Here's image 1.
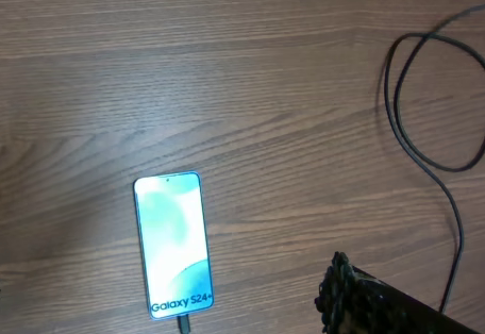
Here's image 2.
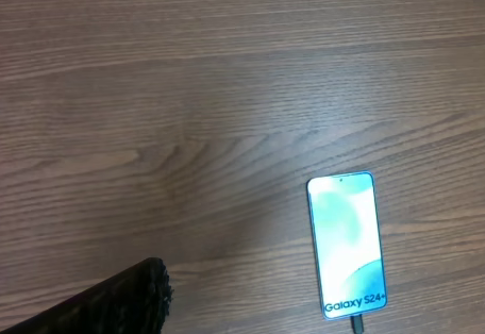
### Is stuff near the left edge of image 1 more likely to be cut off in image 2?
No.

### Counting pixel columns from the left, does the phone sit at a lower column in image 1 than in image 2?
Yes.

